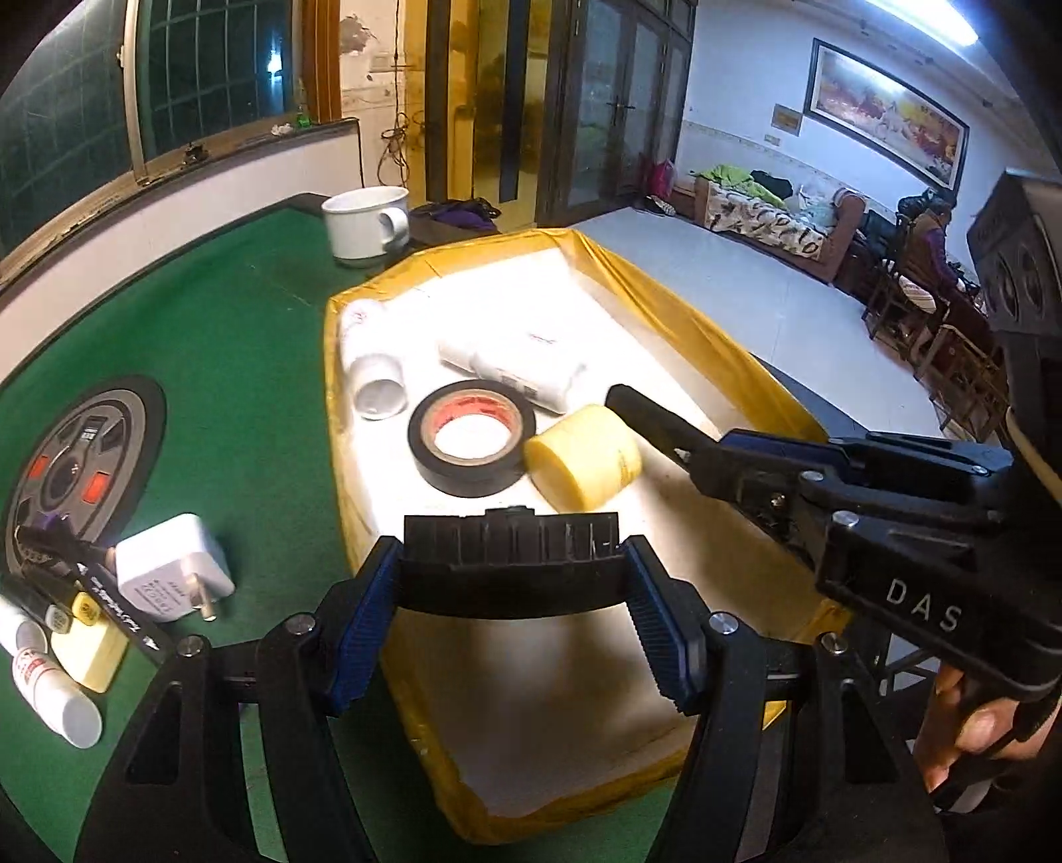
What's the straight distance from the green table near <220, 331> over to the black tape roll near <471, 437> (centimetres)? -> about 26.6cm
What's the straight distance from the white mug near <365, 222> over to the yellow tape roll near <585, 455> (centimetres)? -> about 30.2cm
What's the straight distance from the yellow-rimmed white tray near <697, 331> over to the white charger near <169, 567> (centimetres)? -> about 27.5cm
